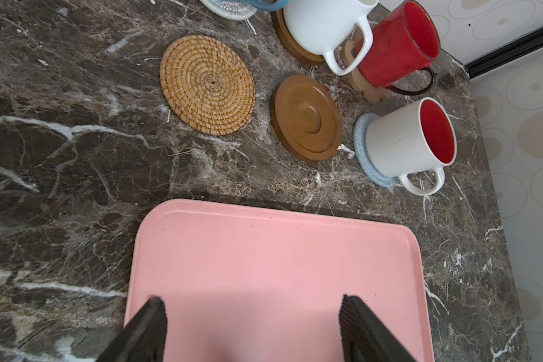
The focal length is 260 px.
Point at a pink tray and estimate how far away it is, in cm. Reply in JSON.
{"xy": [252, 274], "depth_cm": 25.8}
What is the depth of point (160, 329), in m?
0.09
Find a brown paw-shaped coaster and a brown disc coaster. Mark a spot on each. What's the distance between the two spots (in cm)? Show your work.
Brown paw-shaped coaster: at (374, 94), depth ~ 43.2 cm
Brown disc coaster: at (307, 123), depth ~ 33.7 cm
Gap across the image ~ 14.4 cm
Depth gap = 43.2 - 33.7 = 9.5 cm
Straight-line distance = sqrt(gap across the image**2 + depth gap**2) = sqrt(14.4**2 + 9.5**2) = 17.3 cm
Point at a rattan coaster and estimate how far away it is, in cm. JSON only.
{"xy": [205, 76], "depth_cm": 28.0}
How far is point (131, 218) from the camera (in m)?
0.22
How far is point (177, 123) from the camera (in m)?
0.26
